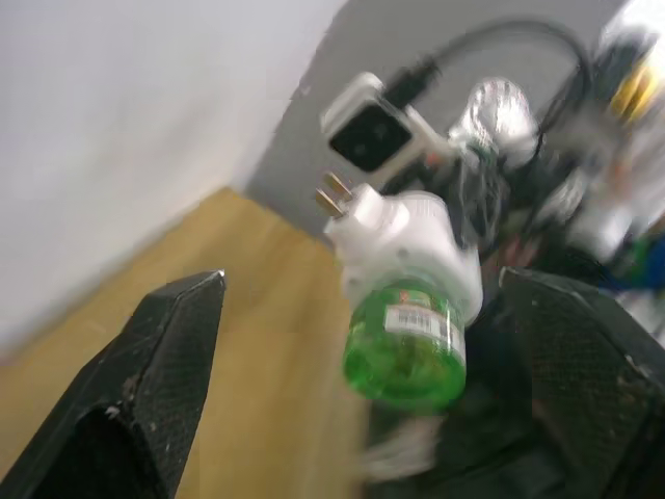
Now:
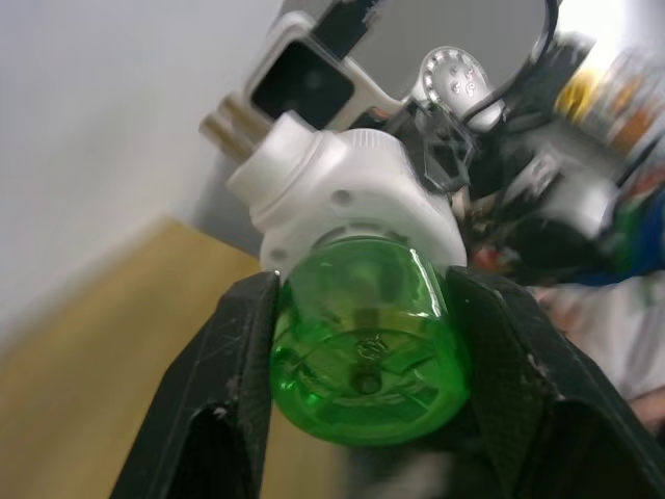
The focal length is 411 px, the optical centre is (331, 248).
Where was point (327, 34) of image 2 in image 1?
moved
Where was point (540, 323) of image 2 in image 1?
on the gripper
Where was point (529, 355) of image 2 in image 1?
on the gripper
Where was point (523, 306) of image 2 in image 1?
on the gripper
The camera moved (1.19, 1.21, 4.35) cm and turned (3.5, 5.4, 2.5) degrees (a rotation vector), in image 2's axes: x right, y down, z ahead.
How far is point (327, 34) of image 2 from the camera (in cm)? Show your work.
In image 1: it moved, so can't triangulate
Estimated depth ≈ 18.5 cm
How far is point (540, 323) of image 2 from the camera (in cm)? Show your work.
In image 1: it moves with the camera, so can't triangulate
Estimated depth ≈ 6.9 cm
